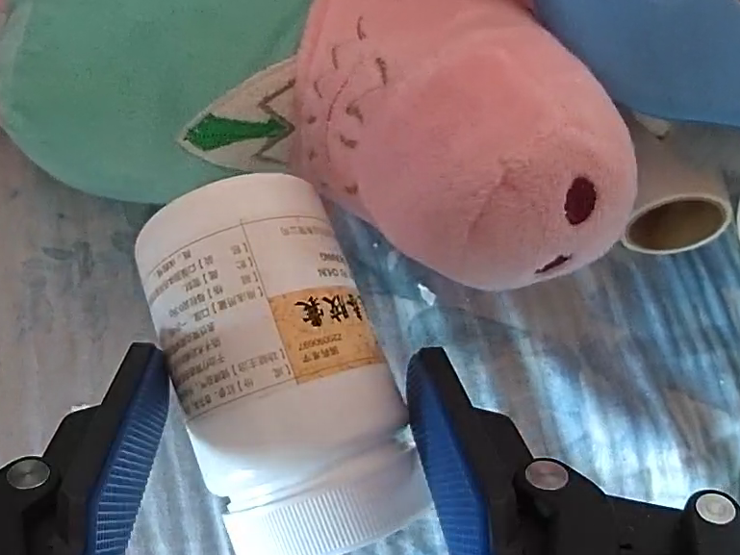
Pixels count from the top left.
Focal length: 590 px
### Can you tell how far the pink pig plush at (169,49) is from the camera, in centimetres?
13.7 cm.

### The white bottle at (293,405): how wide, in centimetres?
4.0 cm.

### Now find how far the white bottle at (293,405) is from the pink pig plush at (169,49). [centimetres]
8.6 cm.

